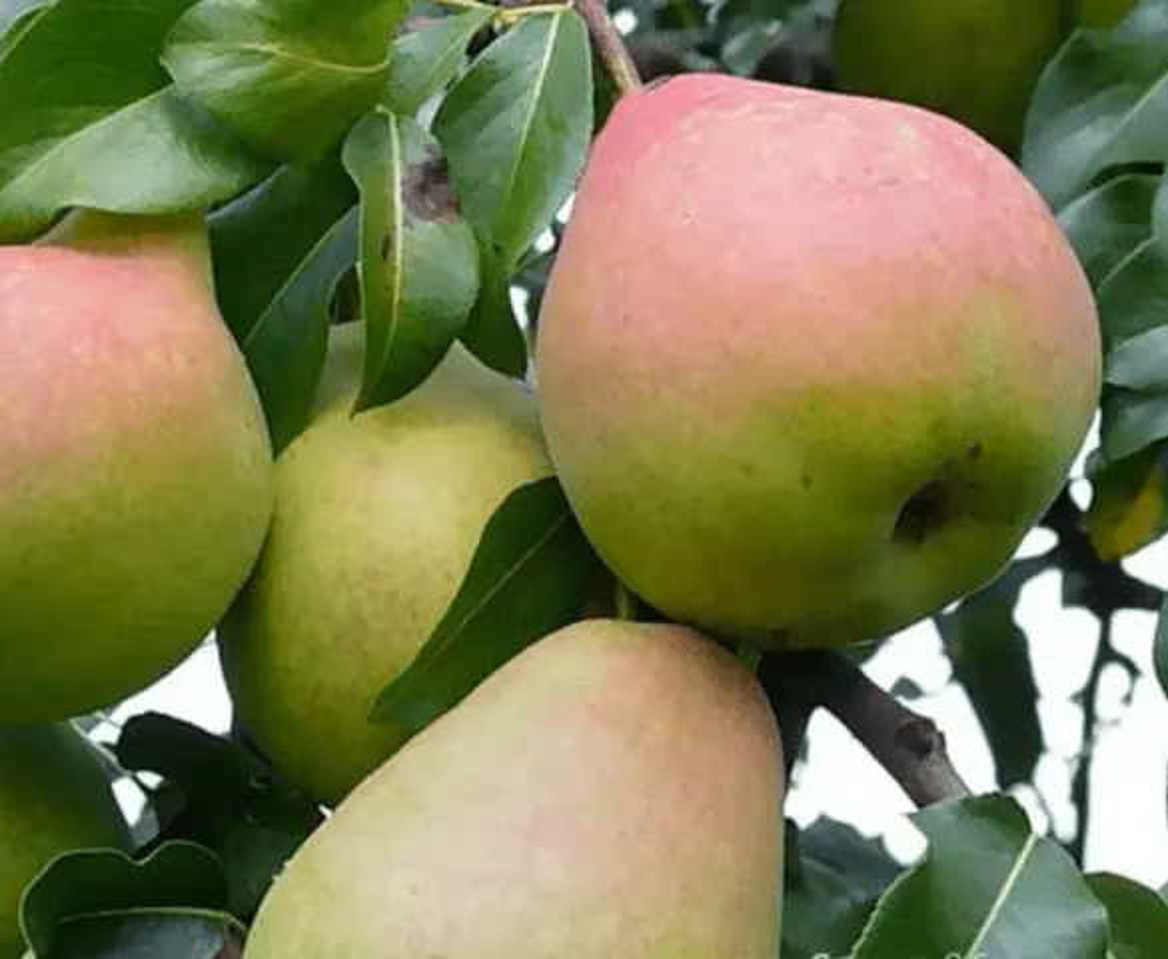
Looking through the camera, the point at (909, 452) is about 17.9 inches away.
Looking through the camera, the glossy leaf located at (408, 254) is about 19.5 inches away.
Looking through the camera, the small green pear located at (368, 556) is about 20.1 inches away.
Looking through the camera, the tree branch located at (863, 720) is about 20.2 inches away.
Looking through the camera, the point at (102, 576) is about 19.1 inches away.
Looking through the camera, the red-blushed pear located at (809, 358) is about 17.8 inches away.
